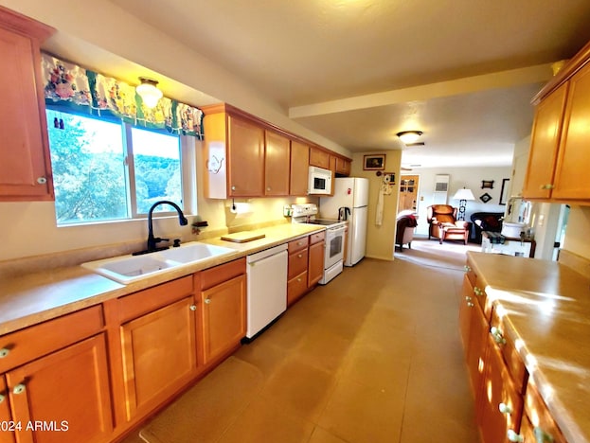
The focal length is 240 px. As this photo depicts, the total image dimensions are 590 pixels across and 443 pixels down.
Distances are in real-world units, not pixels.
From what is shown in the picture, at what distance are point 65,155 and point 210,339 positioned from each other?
59.7 inches

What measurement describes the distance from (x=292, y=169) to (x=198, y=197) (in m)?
1.25

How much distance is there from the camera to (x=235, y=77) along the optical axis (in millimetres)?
2152

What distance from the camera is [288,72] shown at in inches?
81.2

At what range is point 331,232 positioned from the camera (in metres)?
3.53

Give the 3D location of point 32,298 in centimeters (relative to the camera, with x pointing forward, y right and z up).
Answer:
(102, -112, -33)

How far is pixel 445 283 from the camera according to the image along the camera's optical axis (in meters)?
3.61

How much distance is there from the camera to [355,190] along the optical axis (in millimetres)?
4076

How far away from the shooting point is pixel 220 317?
1.78 m

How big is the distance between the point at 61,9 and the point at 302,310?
2.86 m

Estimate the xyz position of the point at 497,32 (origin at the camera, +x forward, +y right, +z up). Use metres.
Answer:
(1.46, 1.25, 1.17)

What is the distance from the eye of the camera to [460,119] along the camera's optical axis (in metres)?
2.68

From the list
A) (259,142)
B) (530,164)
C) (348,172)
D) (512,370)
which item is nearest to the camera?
(512,370)

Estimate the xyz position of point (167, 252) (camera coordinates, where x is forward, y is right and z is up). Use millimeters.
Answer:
(1837, -984, -236)

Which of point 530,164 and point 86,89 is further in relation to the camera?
point 530,164

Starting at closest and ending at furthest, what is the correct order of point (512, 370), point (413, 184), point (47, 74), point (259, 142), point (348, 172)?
1. point (512, 370)
2. point (47, 74)
3. point (259, 142)
4. point (348, 172)
5. point (413, 184)

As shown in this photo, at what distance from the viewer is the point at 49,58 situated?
4.16 feet

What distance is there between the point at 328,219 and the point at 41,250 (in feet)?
11.7

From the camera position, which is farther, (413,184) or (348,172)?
(413,184)

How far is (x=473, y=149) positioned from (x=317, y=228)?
3.58 metres

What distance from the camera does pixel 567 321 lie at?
99 cm

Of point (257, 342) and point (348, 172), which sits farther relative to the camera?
point (348, 172)

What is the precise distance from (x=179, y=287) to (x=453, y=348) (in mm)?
2336
